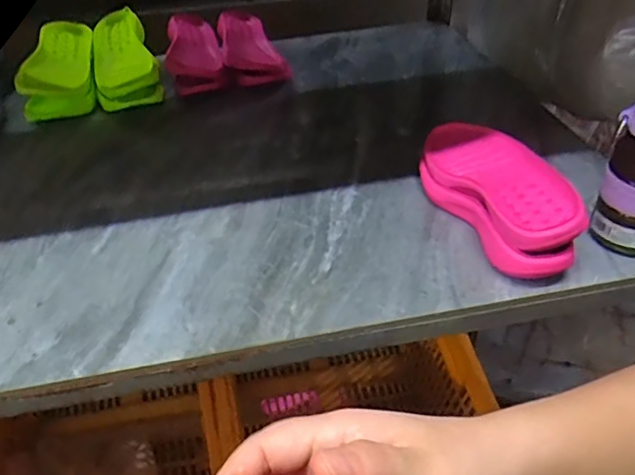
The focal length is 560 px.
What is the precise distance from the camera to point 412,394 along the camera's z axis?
3.879 feet

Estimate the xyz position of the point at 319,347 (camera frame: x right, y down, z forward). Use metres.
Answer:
(0.002, 0.112, 0.558)

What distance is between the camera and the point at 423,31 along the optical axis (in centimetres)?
116.4

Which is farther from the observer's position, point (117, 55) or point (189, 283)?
point (117, 55)

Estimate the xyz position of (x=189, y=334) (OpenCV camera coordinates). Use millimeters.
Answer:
(-128, 97, 548)

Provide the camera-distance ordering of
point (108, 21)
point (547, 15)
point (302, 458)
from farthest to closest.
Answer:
point (108, 21) > point (547, 15) > point (302, 458)

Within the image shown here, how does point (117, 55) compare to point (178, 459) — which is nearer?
point (117, 55)

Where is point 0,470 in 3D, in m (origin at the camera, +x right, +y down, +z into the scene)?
(-0.614, 0.452, 1.039)

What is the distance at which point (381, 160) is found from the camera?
0.839m

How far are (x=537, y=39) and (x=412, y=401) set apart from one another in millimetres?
730

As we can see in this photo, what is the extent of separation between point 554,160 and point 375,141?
25.2cm

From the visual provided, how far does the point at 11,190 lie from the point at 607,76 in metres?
0.863

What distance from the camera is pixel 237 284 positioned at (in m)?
0.602

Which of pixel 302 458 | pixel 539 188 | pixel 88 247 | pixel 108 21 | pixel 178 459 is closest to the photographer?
pixel 302 458

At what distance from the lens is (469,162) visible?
0.691 meters

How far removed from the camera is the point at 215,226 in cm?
69.3

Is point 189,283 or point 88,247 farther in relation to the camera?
point 88,247

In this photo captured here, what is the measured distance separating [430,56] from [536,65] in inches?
10.66

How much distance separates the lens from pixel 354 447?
7.96 inches

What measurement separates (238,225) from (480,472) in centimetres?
50.1

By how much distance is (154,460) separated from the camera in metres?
1.204

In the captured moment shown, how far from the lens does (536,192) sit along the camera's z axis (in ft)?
1.952

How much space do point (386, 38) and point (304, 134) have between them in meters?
0.402
